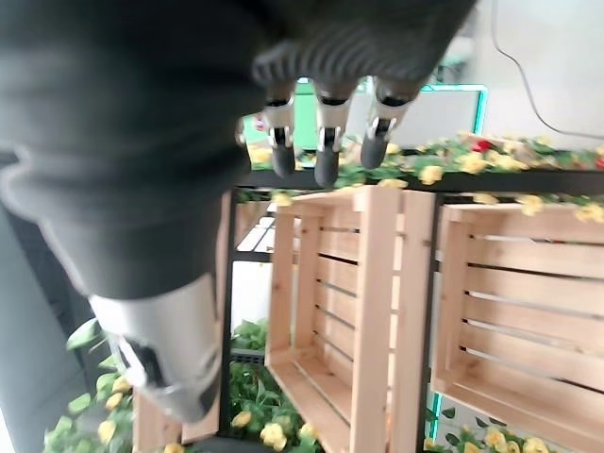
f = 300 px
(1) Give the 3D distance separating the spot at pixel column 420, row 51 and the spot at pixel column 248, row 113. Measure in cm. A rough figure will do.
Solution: 5
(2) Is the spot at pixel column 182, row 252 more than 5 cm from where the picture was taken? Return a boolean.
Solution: true
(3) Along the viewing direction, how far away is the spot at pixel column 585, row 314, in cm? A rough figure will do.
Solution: 66
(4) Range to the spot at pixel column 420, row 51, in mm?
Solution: 72
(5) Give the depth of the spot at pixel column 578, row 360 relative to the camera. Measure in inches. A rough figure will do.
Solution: 26
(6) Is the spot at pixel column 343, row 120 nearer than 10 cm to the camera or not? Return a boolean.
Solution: false
